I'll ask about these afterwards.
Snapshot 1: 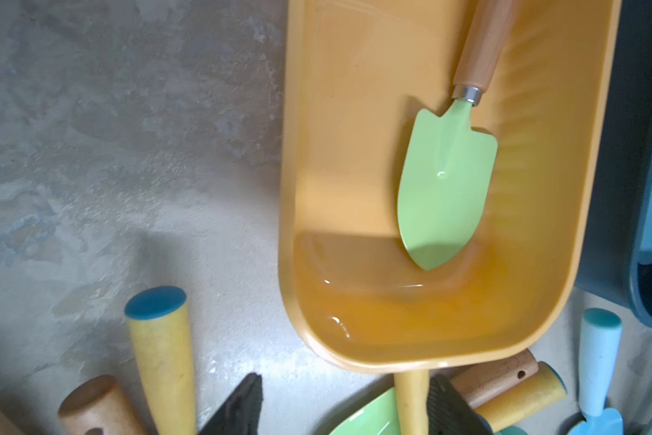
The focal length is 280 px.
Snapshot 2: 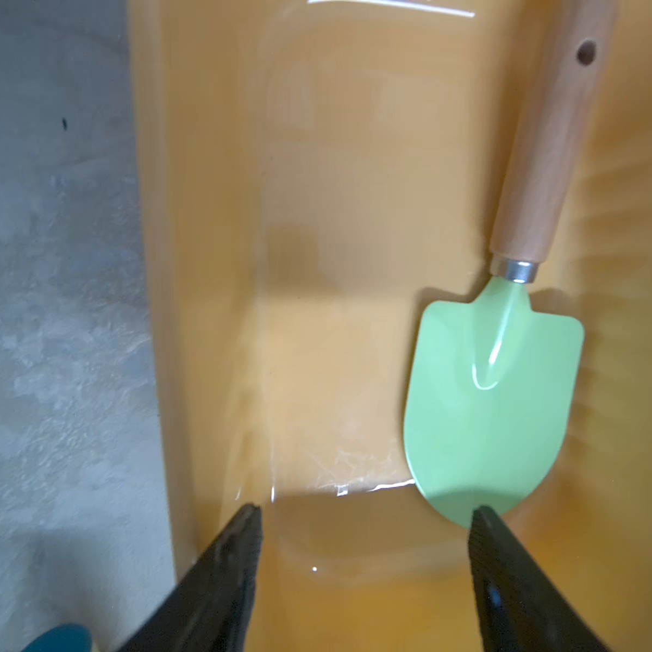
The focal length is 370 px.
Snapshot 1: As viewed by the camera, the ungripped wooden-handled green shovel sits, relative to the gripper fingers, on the right.
